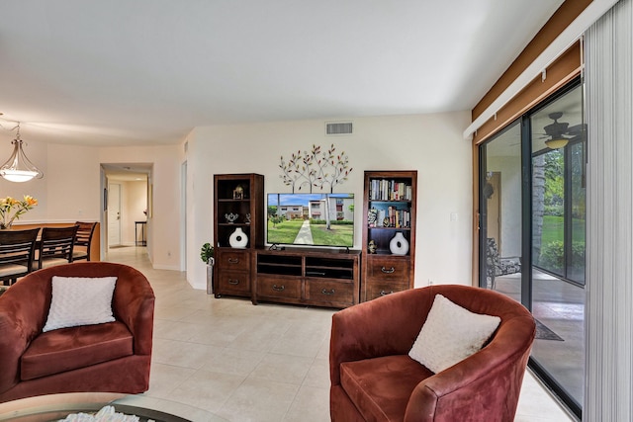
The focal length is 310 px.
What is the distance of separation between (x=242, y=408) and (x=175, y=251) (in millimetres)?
4905

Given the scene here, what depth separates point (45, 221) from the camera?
605cm

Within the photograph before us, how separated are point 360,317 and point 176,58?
2.50 m

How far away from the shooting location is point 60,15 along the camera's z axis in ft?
6.54

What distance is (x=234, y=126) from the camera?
4695 mm

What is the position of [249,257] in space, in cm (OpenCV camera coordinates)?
(-90, 63, 420)

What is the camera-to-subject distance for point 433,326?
67.3 inches

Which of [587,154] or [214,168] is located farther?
[214,168]

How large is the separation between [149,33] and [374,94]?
7.08 feet

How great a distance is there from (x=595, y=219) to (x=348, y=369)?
4.65ft

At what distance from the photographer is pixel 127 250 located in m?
9.00

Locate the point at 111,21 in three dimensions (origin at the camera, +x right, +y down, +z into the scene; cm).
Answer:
(-136, -126, 206)

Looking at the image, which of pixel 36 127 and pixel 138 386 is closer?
pixel 138 386

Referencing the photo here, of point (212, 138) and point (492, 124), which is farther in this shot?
point (212, 138)

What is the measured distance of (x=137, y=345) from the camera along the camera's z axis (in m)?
2.10

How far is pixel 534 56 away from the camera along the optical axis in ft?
7.32

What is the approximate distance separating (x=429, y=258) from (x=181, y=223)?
4672 mm

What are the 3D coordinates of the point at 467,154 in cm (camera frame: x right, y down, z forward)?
(190, -71, 392)

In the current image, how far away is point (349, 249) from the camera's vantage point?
4184 mm

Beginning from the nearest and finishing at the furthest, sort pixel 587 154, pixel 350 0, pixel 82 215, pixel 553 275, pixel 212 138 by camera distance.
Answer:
1. pixel 587 154
2. pixel 350 0
3. pixel 553 275
4. pixel 212 138
5. pixel 82 215

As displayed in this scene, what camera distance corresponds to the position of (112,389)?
2021mm

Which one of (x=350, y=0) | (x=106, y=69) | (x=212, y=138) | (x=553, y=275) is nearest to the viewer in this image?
(x=350, y=0)

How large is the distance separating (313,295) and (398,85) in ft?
8.56
